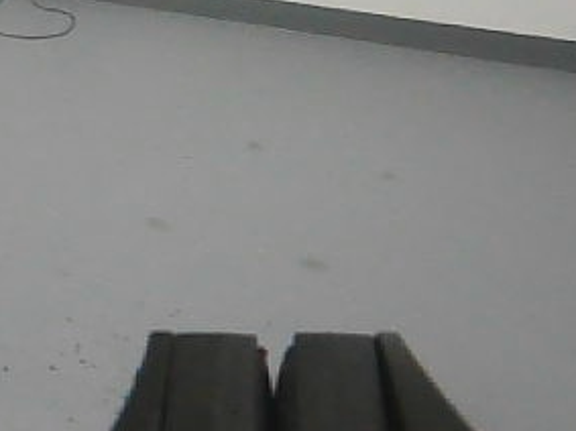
[request] Please tell me the depth of the spot at (418, 277) as seen from the camera. (in m)
[reply] Around 1.89 meters
[request] Looking at this photo, what's the depth of the spot at (210, 196) (m)?
[reply] Around 2.14 meters
[request] Which has the larger distance to the camera, the spot at (424, 43) or the spot at (554, 141)?
[reply] The spot at (424, 43)
[request] Where along the depth axis is the spot at (328, 145), counting from the camera (m)?
[reply] Around 2.40 meters
[request] Camera-to-spot at (64, 92) range (m)?
[reply] Around 2.62 meters
